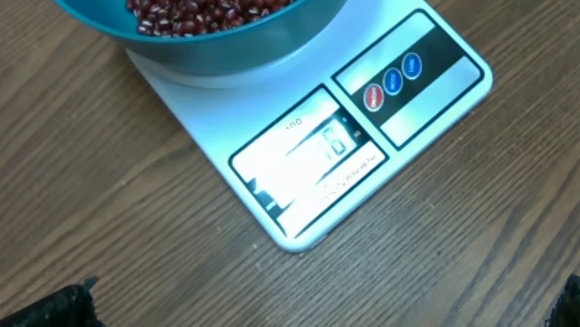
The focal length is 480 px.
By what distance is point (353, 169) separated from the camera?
0.25 meters

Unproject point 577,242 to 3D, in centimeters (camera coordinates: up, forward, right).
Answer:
(-4.1, 23.4, 14.9)

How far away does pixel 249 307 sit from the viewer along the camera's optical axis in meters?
0.25

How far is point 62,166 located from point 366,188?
18.2 cm

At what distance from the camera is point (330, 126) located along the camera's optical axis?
10.05 inches

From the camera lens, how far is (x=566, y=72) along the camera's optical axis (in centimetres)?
26.2

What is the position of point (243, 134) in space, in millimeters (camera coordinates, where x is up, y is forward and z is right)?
(16, 261, -24)

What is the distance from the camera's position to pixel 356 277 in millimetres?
248

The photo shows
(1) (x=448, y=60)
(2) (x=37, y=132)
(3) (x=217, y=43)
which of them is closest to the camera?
(3) (x=217, y=43)

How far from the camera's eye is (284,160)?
0.25m

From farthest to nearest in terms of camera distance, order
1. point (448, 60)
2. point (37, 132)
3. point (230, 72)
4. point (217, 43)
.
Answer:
point (37, 132) > point (448, 60) > point (230, 72) > point (217, 43)

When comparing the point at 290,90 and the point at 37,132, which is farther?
the point at 37,132

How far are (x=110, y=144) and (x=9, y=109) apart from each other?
0.249ft

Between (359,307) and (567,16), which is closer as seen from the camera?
(359,307)

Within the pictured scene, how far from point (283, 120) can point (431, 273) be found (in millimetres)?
112

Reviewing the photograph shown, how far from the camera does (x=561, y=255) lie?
0.23 meters

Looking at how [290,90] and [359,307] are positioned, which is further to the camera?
[290,90]

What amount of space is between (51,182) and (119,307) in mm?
87

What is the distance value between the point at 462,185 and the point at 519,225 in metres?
0.04

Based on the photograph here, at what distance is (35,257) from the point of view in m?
0.28

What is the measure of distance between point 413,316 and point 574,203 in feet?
0.34

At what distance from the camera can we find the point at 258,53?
21.6 centimetres

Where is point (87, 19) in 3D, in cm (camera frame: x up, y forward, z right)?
(5.8, 19.5, -8.1)
